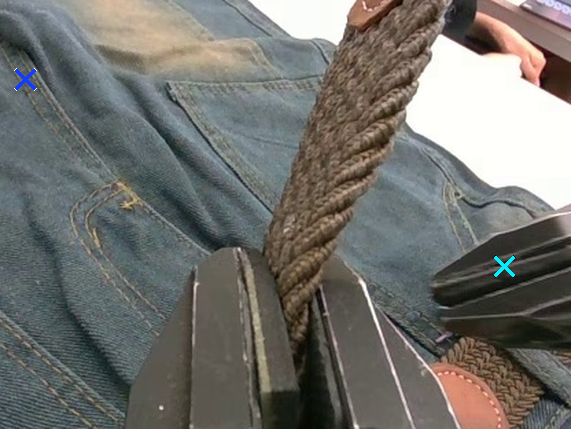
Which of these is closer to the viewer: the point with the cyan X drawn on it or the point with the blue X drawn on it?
The point with the cyan X drawn on it
